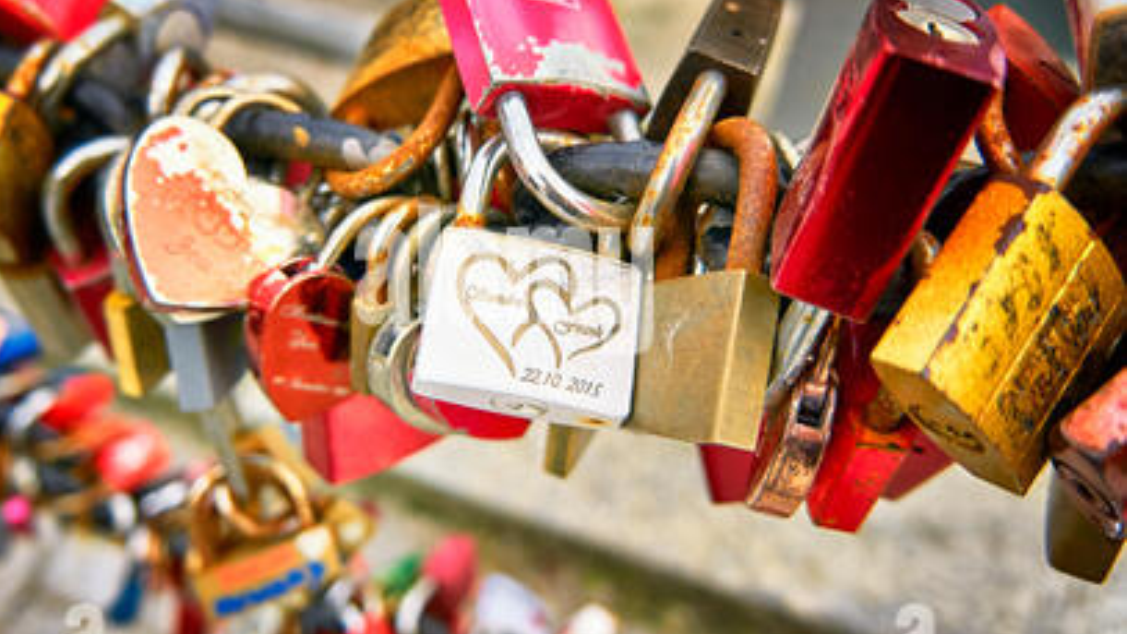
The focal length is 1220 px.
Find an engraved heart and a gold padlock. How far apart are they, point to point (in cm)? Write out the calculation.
Engraved heart: pixel (197, 217), depth: about 24.7 cm
Gold padlock: pixel (710, 305), depth: about 21.6 cm
Offset in the image plane: about 10.0 cm
Depth offset = 24.7 - 21.6 = 3.1 cm
Distance = sqrt(offset in the image plane^2 + depth offset^2) = sqrt(10.0^2 + 3.1^2) = 10.5 cm
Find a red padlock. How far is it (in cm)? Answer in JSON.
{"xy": [884, 145], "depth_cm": 19.0}
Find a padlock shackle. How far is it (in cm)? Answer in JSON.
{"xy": [674, 164], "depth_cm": 21.9}
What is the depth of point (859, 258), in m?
0.200
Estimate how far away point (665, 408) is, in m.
0.223
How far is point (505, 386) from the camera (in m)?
0.222
